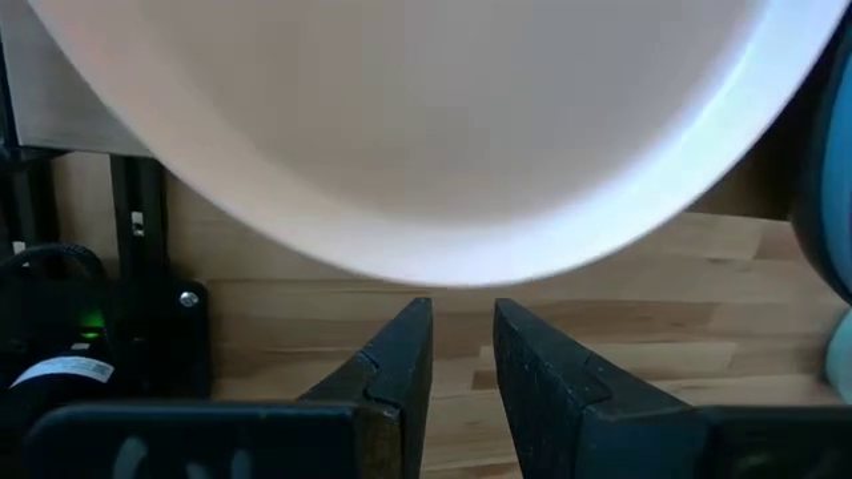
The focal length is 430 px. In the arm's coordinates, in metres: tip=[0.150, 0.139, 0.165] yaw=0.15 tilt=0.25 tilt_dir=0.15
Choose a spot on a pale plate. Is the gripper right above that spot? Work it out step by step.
Pale plate: pixel (454, 141)
Going straight down, the gripper lands at: (374, 178)
Error right in the picture ~ 0.004 m
Error up in the picture ~ 0.041 m
Picture right, in the arm's axes = (cos(yaw), sin(yaw)) = (cos(0.15), sin(0.15)) = (0.989, 0.149)
Picture up, in the arm's axes = (-sin(yaw), cos(yaw)) = (-0.149, 0.989)
Move = error right * picture right + error up * picture up = 0.004 * (0.989, 0.149) + 0.041 * (-0.149, 0.989) = (-0.002, 0.041) m
Target = tip + move = (0.150, 0.139) + (-0.002, 0.041) = (0.148, 0.180) m
Distance to move = sqrt((-0.002)**2 + 0.041**2) = 0.041 m
Lined up (within 0.02 m)? 0.041 >= 0.02, so no
